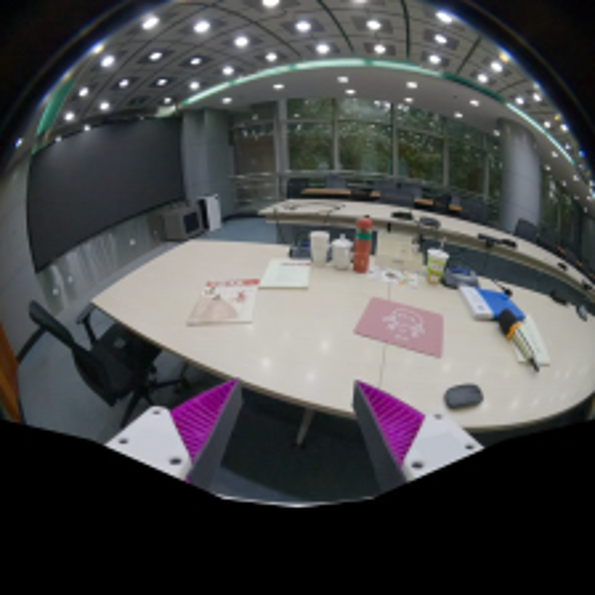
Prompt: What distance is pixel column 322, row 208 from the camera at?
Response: 226 centimeters

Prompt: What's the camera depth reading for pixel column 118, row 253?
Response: 311 centimeters

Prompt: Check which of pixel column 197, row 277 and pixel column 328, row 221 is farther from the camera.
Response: Pixel column 328, row 221

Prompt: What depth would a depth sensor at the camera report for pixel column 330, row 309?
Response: 73 centimeters

